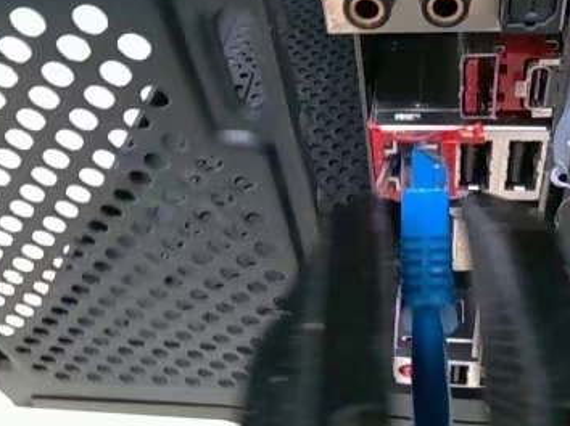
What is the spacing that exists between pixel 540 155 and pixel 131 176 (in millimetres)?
80

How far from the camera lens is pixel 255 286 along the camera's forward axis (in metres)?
0.156

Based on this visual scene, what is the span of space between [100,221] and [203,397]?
0.279 feet

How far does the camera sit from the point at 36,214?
146 mm

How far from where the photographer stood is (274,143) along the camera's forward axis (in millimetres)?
118

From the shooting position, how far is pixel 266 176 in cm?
12.4

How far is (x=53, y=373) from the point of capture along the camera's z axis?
205 millimetres

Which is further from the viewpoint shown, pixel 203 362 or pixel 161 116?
pixel 203 362

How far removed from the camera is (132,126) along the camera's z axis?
0.391ft

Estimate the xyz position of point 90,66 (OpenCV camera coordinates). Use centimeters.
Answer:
(-3.3, -2.5, 11.0)

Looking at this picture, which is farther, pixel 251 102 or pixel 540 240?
pixel 251 102

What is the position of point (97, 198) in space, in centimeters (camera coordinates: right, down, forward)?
(-3.9, -0.3, 13.8)

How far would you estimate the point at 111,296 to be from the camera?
16.9cm

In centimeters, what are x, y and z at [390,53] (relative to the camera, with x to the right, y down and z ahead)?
(2.0, -3.0, 11.7)

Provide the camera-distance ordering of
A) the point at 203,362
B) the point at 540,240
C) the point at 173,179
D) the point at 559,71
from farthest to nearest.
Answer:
the point at 203,362 > the point at 173,179 > the point at 559,71 > the point at 540,240

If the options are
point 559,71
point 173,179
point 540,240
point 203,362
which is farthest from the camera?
point 203,362

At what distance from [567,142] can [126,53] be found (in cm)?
7.8

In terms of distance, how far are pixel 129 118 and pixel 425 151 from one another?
54 mm

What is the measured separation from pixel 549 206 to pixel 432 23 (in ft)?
0.162

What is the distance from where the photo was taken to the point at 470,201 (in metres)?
0.088

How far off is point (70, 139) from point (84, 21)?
0.096 feet

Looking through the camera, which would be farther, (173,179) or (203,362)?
(203,362)

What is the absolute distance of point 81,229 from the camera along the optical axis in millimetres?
148
